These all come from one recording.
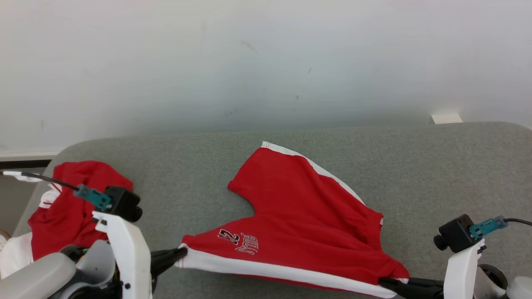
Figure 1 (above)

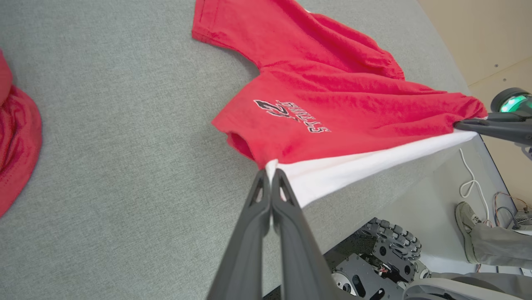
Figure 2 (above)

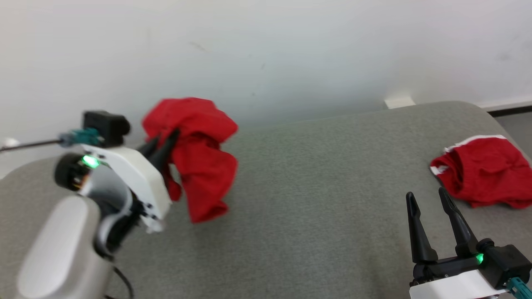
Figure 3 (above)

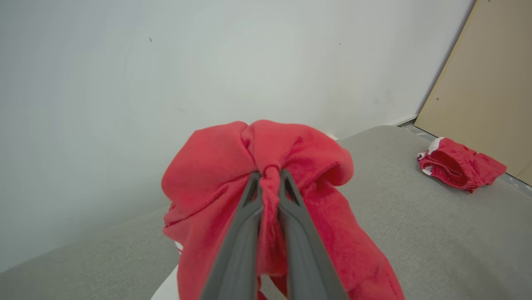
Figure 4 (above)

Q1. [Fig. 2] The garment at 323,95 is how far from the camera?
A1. 26.2 cm

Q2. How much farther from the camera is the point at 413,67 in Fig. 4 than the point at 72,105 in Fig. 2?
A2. 75.7 cm

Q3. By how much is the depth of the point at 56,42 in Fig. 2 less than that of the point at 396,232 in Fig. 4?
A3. 13.1 cm

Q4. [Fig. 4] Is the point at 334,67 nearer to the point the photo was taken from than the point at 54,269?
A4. no

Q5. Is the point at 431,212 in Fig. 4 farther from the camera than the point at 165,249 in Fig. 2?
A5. yes

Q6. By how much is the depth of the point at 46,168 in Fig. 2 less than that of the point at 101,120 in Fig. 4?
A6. 27.0 cm

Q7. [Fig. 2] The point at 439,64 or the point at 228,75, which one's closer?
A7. the point at 228,75

